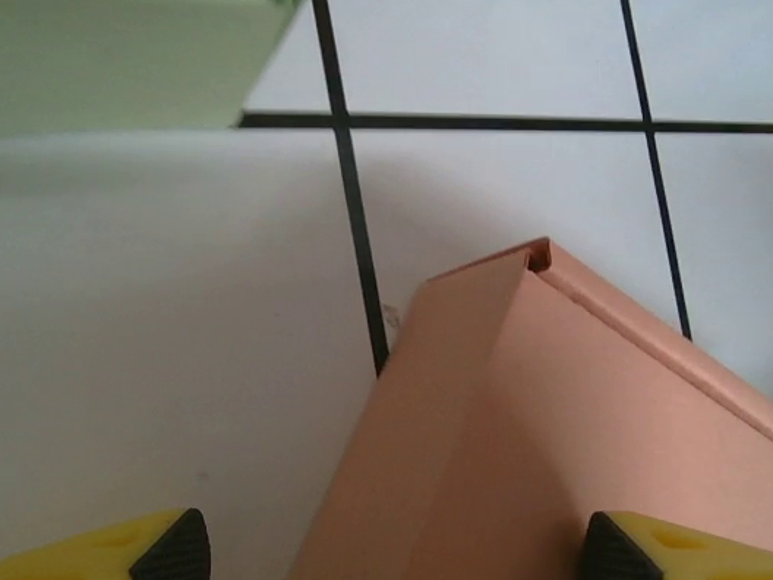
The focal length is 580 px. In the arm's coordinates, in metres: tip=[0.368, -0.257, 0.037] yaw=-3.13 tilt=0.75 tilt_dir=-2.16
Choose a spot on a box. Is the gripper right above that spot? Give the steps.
Box: pixel (552, 440)
Where the gripper would land: (396, 537)
Gap right in the image ≈ 0.022 m
Gap up in the image ≈ 0.016 m
Image right, in the arm's axes = (cos(yaw), sin(yaw)) = (cos(-3.13), sin(-3.13)) = (-1.000, -0.012)
Image up, in the arm's axes = (-sin(yaw), cos(yaw)) = (0.012, -1.000)
Move = gap right × image right + gap up × image up = 0.022 × (-1.000, -0.012) + 0.016 × (0.012, -1.000) = (-0.022, -0.016) m
Goal = tip + move = (0.368, -0.257) + (-0.022, -0.016) = (0.346, -0.273) m
Distance to move = √((-0.022)² + (-0.016)²) = 0.027 m
Lined up (within 0.02 m)? 0.027 ≥ 0.02, so no
